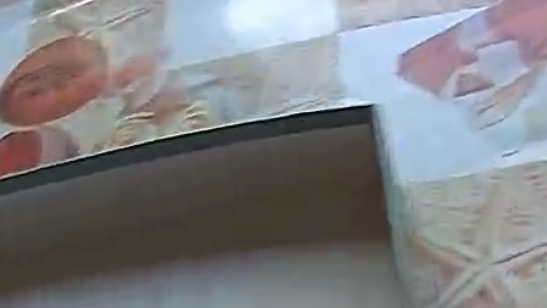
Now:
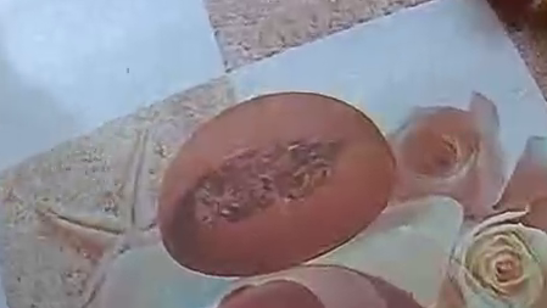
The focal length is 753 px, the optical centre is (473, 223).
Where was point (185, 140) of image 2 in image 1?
out of view
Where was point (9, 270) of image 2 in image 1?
out of view
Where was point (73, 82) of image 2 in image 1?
out of view
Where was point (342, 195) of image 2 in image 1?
out of view
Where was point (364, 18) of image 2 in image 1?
out of view
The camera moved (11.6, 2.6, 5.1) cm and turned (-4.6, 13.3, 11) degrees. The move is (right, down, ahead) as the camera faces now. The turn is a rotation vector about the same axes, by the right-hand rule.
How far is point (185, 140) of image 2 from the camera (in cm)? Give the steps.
In image 1: out of view, so can't triangulate
Estimated depth ~ 16.1 cm
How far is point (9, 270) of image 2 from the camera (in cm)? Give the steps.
In image 1: out of view, so can't triangulate
Estimated depth ~ 14.7 cm
